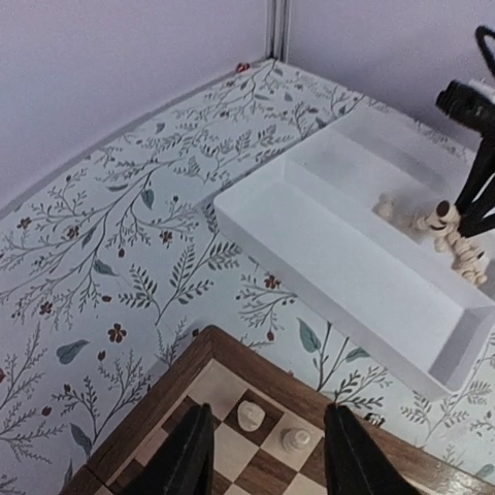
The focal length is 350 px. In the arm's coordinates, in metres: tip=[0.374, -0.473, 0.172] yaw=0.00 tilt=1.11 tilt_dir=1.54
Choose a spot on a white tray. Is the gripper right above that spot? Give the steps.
White tray: at (299, 216)
Going straight down, the gripper lands at: (258, 452)
Error right in the image: about 0.039 m
Error up in the image: about 0.224 m
Image right, in the arm's axes = (cos(yaw), sin(yaw)) = (cos(0.00), sin(0.00)) = (1.000, 0.000)
Image up, in the arm's axes = (-sin(yaw), cos(yaw)) = (0.000, 1.000)
Move = error right * image right + error up * image up = 0.039 * (1.000, 0.000) + 0.224 * (0.000, 1.000) = (0.039, 0.224) m
New position = tip + move = (0.374, -0.473) + (0.039, 0.224) = (0.413, -0.249) m
Length of the move = sqrt(0.039^2 + 0.224^2) = 0.227 m
Lined up (within 0.02 m)? 0.227 >= 0.02, so no
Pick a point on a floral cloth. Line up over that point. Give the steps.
Floral cloth: at (79, 298)
Going straight down, the gripper lands at: (258, 452)
Error right in the image: about -0.166 m
Error up in the image: about 0.122 m
Image right, in the arm's axes = (cos(yaw), sin(yaw)) = (cos(0.00), sin(0.00)) = (1.000, 0.000)
Image up, in the arm's axes = (-sin(yaw), cos(yaw)) = (0.000, 1.000)
Move = error right * image right + error up * image up = -0.166 * (1.000, 0.000) + 0.122 * (0.000, 1.000) = (-0.166, 0.122) m
New position = tip + move = (0.374, -0.473) + (-0.166, 0.122) = (0.208, -0.351) m
Length of the move = sqrt((-0.166)^2 + 0.122^2) = 0.206 m
Lined up before moving (within 0.02 m)? 0.206 >= 0.02, so no
